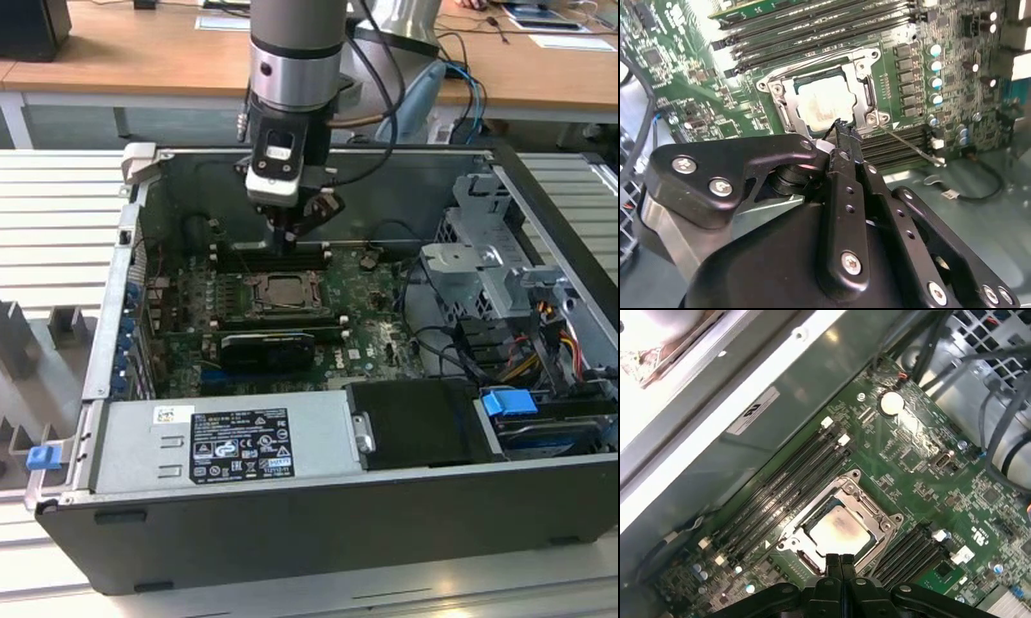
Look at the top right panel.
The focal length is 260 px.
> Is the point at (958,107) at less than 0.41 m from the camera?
Yes
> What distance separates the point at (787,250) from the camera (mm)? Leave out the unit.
65
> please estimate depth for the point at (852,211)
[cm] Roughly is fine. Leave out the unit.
8
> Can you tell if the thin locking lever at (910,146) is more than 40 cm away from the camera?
No
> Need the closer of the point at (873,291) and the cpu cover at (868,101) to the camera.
point at (873,291)
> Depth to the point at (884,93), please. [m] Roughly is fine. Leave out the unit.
0.22
